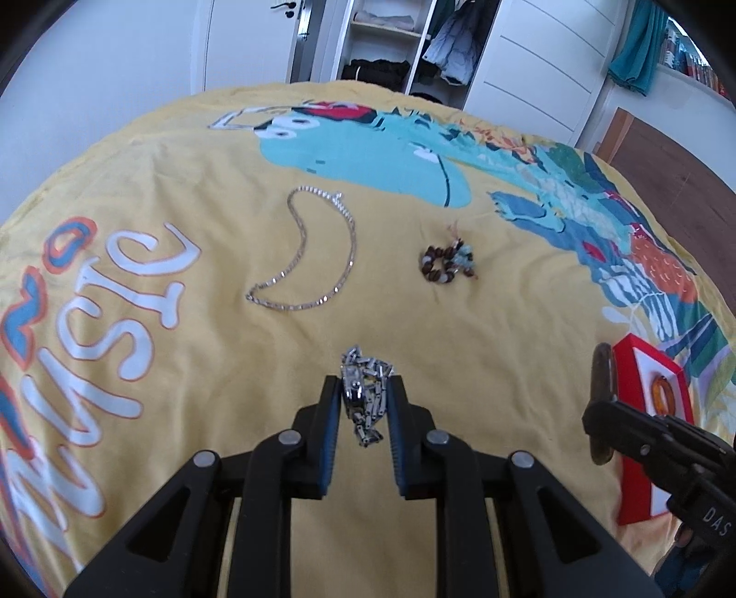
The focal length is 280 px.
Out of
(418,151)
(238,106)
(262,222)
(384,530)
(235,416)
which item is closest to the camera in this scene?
(384,530)

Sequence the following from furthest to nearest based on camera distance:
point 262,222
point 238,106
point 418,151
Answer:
point 238,106 > point 418,151 > point 262,222

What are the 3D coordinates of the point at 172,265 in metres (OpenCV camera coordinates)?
(-0.152, -0.036, 0.185)

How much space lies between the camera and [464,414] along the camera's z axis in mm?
169

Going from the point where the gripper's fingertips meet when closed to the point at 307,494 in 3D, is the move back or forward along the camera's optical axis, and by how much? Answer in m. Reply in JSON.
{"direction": "back", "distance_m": 0.064}

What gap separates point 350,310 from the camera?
201 millimetres

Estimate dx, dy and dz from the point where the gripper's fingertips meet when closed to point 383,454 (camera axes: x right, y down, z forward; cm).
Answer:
(1.1, 4.6, 1.3)

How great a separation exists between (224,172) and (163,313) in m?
0.204

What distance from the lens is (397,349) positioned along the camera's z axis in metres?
0.190

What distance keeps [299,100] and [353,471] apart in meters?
0.780

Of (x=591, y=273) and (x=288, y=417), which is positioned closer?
(x=288, y=417)

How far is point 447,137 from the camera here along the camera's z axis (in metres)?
0.552

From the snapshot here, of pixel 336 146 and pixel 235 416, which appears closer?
pixel 235 416

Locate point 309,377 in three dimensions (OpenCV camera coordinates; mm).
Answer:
(-33, 41, 165)

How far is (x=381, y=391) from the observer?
11.3 cm

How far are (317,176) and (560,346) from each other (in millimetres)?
318

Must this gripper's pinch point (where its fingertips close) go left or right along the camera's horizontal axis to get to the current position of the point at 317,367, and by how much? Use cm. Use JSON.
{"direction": "left", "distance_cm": 2.8}

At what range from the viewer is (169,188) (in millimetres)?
238

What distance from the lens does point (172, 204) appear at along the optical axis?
0.223 metres

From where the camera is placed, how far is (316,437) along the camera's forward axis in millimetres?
80

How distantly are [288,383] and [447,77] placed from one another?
1535 millimetres

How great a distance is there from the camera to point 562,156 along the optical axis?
735 mm

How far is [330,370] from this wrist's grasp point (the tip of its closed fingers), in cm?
4.5

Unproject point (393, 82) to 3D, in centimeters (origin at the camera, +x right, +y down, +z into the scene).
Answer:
(15.2, -117.8, 110.7)

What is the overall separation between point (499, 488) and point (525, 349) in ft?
0.595

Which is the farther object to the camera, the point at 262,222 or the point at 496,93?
the point at 496,93

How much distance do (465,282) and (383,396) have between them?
167 millimetres
